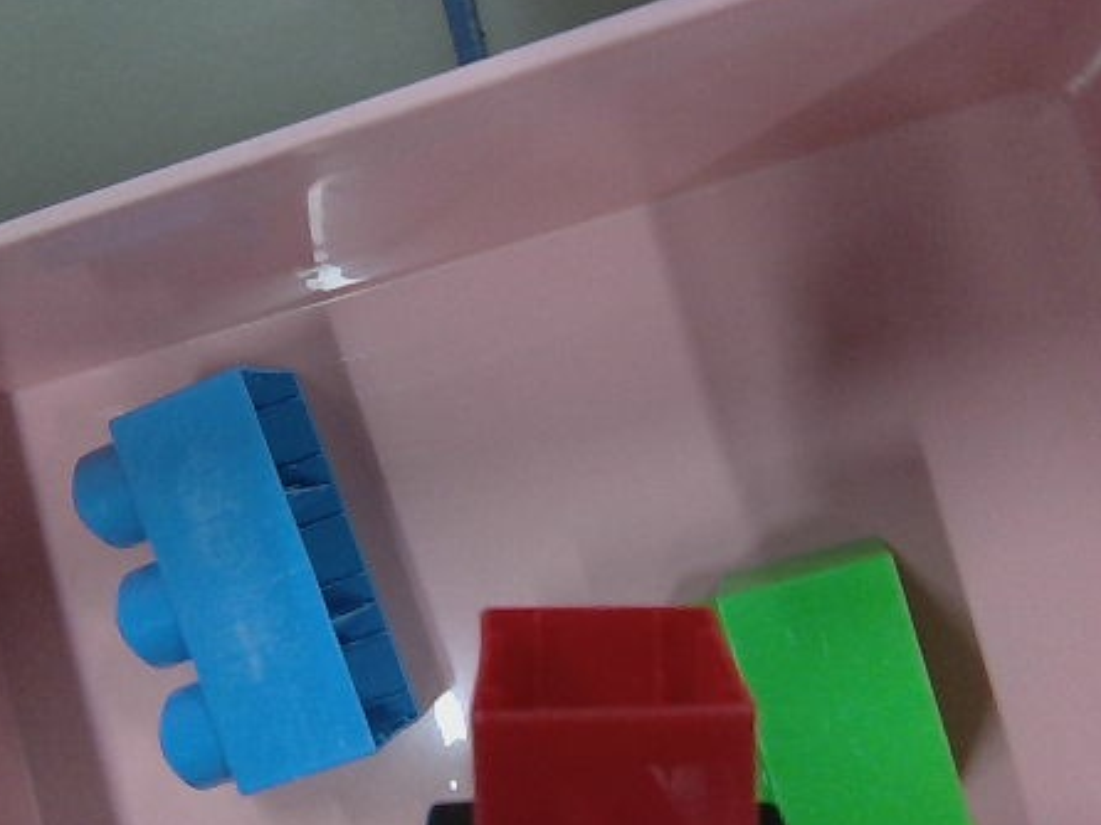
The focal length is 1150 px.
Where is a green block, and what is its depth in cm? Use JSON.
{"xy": [855, 757], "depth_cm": 24.0}
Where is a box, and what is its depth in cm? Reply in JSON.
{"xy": [894, 235], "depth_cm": 26.5}
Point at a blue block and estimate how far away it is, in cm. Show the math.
Location: (213, 473)
Edge pixels: (168, 399), (308, 774)
Apparent size = sqrt((308 - 168)^2 + (774 - 399)^2) = 400 px
Real size ≈ 9.4 cm
Distance = focal length * real size / apparent size = 1150 * 9.4 / 400 = 27.0 cm
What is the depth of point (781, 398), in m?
0.272
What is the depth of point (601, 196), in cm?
26.1
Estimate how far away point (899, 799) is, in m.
0.238
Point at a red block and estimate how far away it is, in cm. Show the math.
Location: (615, 717)
Edge pixels: (477, 805), (754, 805)
Apparent size = 754 - 477 = 277 px
Real size ≈ 3.1 cm
Distance = focal length * real size / apparent size = 1150 * 3.1 / 277 = 12.9 cm
